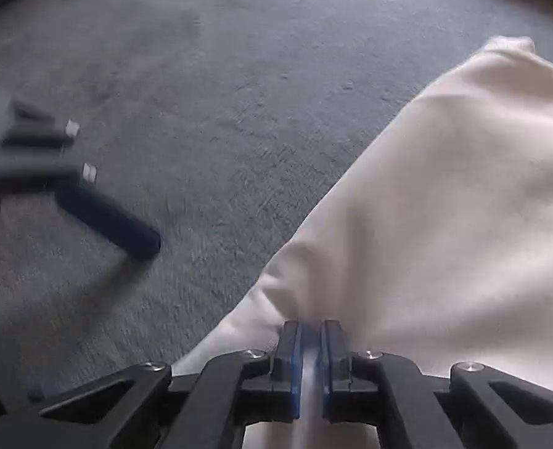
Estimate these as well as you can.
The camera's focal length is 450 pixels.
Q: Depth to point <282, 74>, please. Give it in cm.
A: Around 28.1 cm
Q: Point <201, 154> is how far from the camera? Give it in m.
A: Around 0.238 m
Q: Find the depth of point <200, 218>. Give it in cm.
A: Around 20.8 cm
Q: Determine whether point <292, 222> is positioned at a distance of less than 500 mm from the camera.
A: Yes
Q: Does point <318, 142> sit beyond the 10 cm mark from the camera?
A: Yes
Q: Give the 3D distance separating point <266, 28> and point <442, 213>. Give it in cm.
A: Around 23.9 cm
